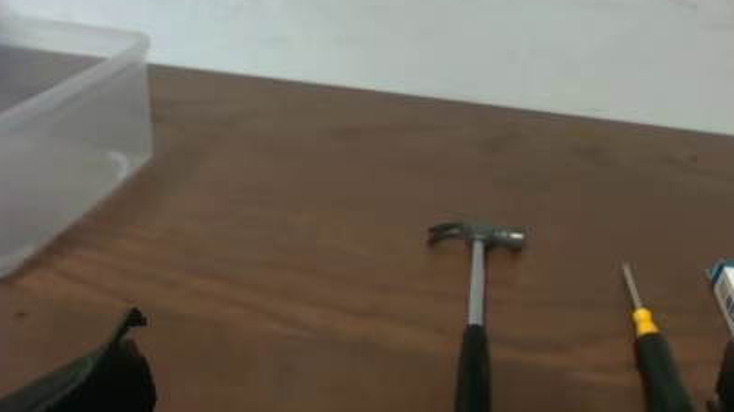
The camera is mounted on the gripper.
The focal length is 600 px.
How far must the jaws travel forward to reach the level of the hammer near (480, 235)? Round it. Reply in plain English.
For the fingertips to be even with the hammer near (480, 235), the arm must advance 28 centimeters.
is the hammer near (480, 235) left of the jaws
no
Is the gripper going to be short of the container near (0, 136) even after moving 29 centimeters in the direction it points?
no
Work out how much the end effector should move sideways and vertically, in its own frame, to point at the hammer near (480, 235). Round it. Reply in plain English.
The alignment correction needed for the hammer near (480, 235) in the gripper's own frame is 3 centimeters right and 14 centimeters down.
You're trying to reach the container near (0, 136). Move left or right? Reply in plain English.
For alignment with the container near (0, 136), the direction of travel is left.
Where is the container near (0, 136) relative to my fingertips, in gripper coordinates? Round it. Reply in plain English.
The fingertips will meet the container near (0, 136) after a gripper-frame move of 23 centimeters left, 4 centimeters down and 22 centimeters forward.
